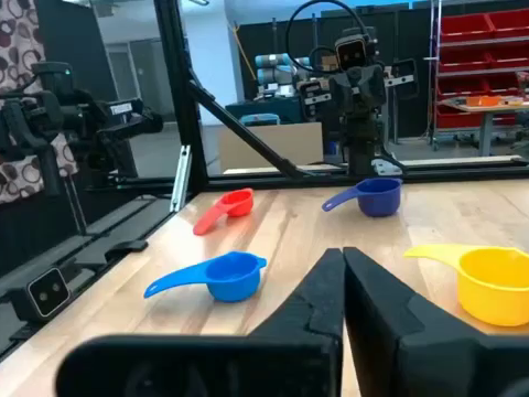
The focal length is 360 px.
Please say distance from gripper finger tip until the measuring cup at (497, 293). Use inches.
Approximately 10.5 in.
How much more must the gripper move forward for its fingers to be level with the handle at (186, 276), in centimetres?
Estimated 25.1 cm.
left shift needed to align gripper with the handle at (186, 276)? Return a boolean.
True
